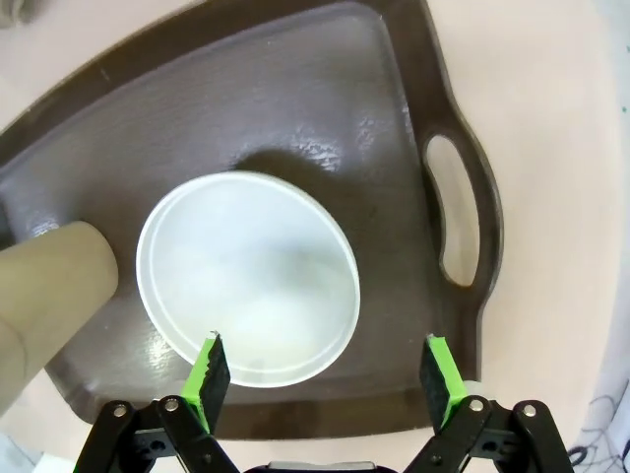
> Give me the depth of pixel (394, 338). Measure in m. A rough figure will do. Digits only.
0.23
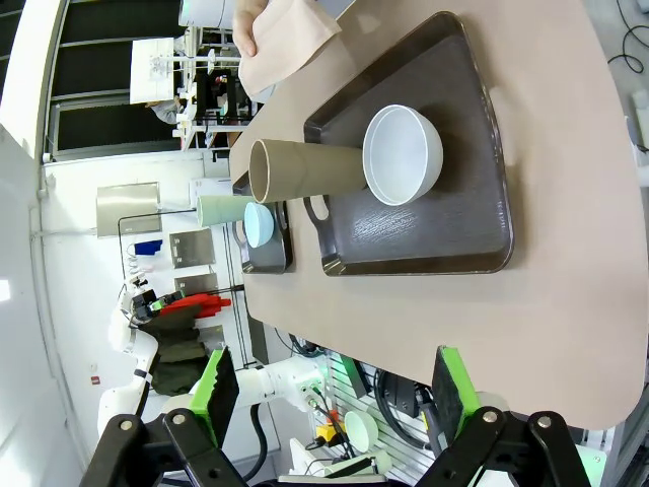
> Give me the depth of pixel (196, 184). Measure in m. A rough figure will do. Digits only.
4.49
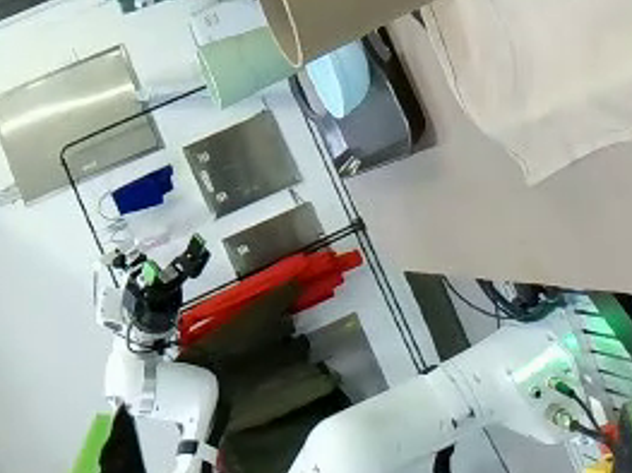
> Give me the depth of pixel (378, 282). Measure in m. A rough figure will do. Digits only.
4.96
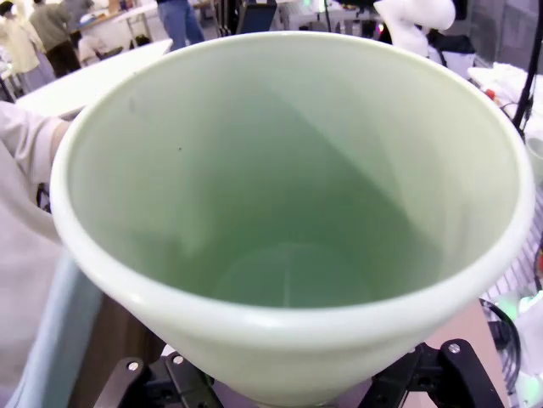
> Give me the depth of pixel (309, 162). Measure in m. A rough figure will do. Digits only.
0.13
